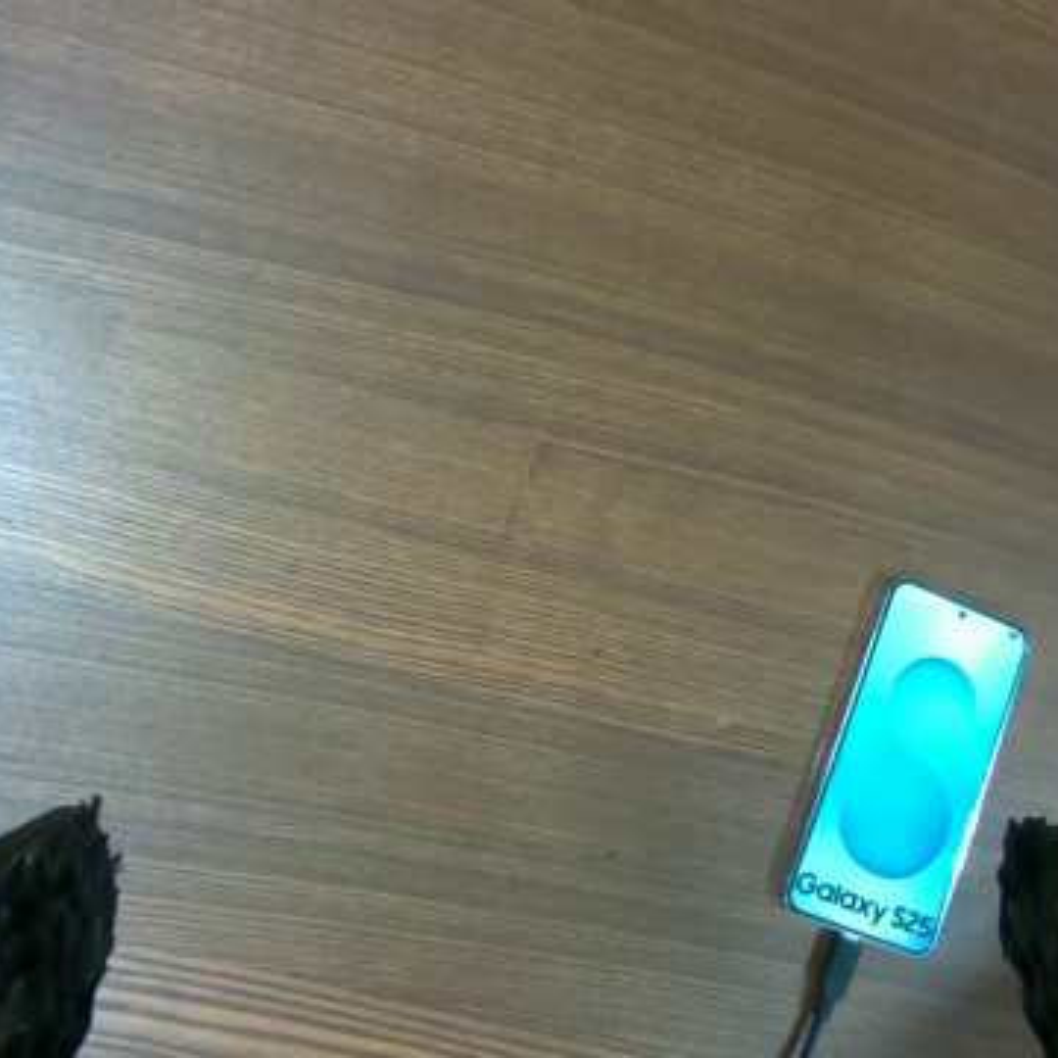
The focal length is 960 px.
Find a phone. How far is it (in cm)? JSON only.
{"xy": [874, 877], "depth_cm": 39.4}
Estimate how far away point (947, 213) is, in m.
0.435
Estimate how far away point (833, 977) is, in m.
0.392
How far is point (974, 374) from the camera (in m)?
0.430
